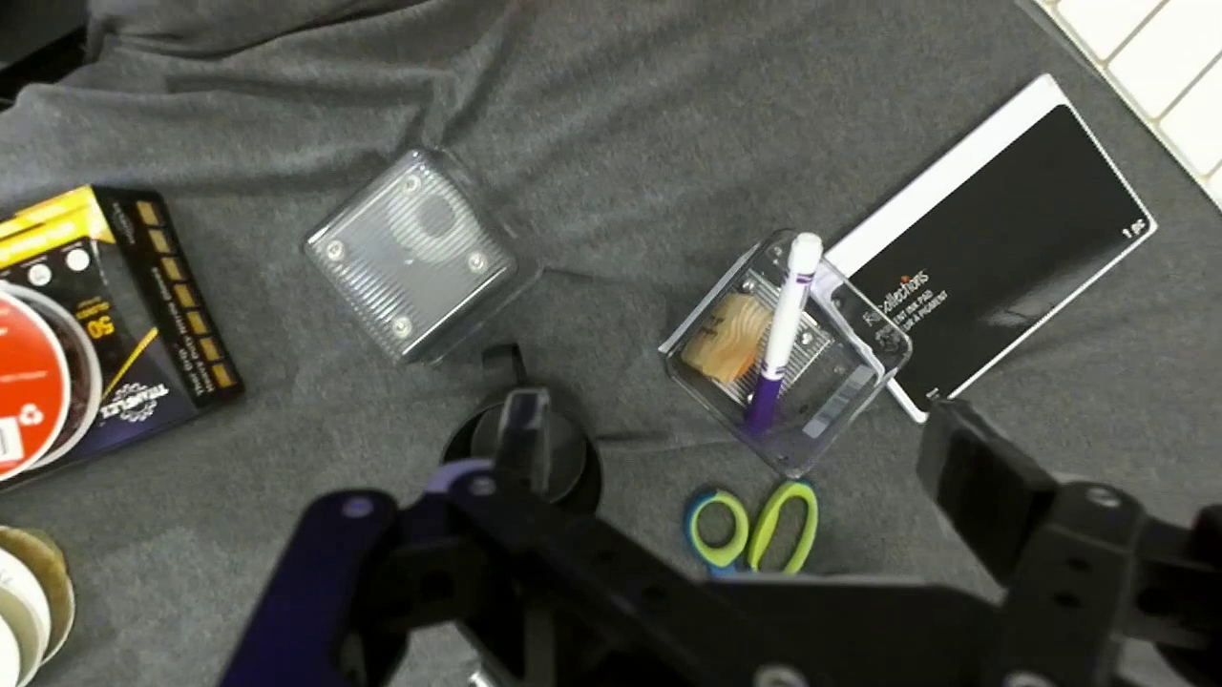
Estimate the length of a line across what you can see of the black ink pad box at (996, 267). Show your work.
Actual size ≈ 12.5 cm
Edges: (920, 174), (1043, 323)
Apparent size = sqrt((1043 - 920)^2 + (323 - 174)^2) = 193 px
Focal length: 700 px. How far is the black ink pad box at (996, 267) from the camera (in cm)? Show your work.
Depth = focal length * actual size / apparent size = 700 * 12.5 / 193 = 45.3 cm
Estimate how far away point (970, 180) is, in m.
0.441
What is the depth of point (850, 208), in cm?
44.8
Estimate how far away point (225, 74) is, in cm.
41.3
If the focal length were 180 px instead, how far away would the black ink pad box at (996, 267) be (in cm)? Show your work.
Depth = focal length * actual size / apparent size = 180 * 12.5 / 193 = 11.7 cm
